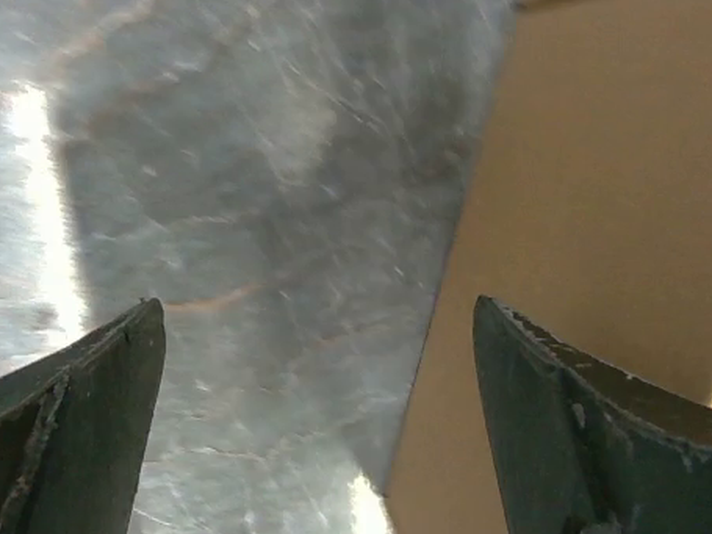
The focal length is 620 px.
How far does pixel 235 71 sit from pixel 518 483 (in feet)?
0.47

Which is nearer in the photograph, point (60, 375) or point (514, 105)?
point (60, 375)

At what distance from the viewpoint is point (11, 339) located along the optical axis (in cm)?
19.2

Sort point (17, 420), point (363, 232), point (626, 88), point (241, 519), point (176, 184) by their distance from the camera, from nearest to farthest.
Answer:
point (17, 420) < point (626, 88) < point (176, 184) < point (363, 232) < point (241, 519)

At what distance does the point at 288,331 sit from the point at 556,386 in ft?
0.44

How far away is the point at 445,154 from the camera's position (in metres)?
0.22

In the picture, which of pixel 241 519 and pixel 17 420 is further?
pixel 241 519

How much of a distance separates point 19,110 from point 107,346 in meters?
0.10

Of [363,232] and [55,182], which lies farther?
[363,232]

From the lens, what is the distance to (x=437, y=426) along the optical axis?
22.1cm

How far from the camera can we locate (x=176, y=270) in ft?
0.66

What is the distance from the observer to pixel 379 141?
0.694 feet

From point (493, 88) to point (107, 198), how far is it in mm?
138

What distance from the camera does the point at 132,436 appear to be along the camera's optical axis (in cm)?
12.3

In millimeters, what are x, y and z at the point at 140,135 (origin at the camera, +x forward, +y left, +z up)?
(186, 67, 41)

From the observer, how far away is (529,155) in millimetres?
180

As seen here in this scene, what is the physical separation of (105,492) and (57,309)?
10.3 cm

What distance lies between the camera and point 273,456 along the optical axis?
23.6cm

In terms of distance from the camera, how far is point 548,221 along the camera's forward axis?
0.543ft

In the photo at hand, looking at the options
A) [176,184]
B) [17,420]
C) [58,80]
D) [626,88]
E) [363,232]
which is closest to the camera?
[17,420]

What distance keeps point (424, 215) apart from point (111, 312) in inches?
4.48

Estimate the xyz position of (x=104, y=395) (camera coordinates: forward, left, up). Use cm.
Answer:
(10.6, 4.4, -2.2)

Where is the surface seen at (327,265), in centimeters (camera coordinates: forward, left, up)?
(21.9, 1.0, 0.1)
